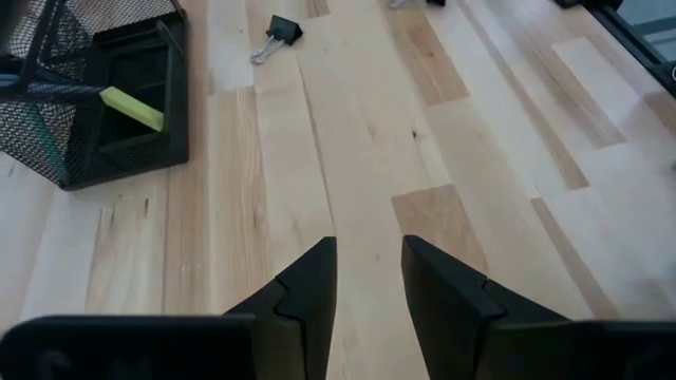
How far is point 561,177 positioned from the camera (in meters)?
0.237

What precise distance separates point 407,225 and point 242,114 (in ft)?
0.569

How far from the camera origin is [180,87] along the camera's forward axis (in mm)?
302

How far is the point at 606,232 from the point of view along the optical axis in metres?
0.215

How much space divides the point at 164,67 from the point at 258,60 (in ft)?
0.281

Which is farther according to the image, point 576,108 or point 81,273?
point 576,108

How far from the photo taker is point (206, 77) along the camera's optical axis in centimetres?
33.0

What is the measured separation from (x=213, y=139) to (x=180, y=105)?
4.4 cm

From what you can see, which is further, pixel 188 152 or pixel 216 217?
pixel 188 152

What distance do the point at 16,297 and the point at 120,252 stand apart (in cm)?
7.4

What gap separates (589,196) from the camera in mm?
228

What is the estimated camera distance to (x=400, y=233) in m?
0.230

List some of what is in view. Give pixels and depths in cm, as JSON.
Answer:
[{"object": "table", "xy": [358, 137], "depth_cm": 27.4}, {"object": "organizer", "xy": [100, 90], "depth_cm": 26.8}, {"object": "binder clip", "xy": [277, 33], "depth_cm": 34.1}]

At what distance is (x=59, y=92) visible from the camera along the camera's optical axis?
0.235 metres

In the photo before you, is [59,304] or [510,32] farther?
[510,32]

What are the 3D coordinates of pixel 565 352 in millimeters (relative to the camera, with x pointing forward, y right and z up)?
(40, 27, -19)

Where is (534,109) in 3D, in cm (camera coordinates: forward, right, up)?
(27.0, 15.5, 6.7)

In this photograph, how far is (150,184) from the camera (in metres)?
0.273
